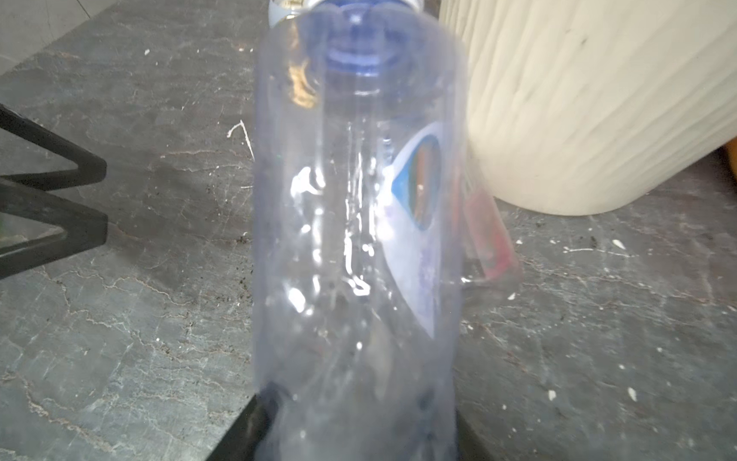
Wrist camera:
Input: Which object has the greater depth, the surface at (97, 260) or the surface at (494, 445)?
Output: The surface at (97, 260)
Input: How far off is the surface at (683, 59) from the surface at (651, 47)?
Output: 1.4 cm
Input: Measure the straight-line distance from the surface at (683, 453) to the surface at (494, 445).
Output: 10.9 cm
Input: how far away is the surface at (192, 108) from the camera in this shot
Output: 31.6 cm
